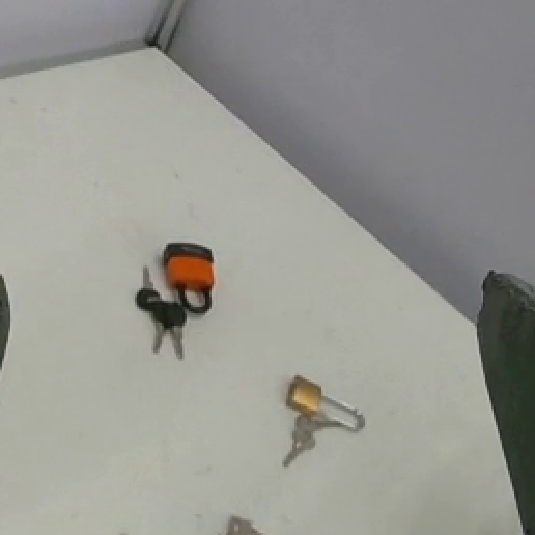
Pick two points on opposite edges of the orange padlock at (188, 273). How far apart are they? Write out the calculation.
True size ~ 6.5 cm
Edge pixels: (188, 243), (188, 310)
Apparent size = 310 - 243 = 67 px
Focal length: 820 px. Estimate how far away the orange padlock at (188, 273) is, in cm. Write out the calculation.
Depth = focal length * true size / apparent size = 820 * 6.5 / 67 = 79.6 cm
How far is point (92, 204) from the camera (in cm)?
79.5
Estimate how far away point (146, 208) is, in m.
0.823
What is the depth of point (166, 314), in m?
0.714
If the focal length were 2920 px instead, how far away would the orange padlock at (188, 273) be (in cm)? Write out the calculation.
Depth = focal length * true size / apparent size = 2920 * 6.5 / 67 = 283.3 cm
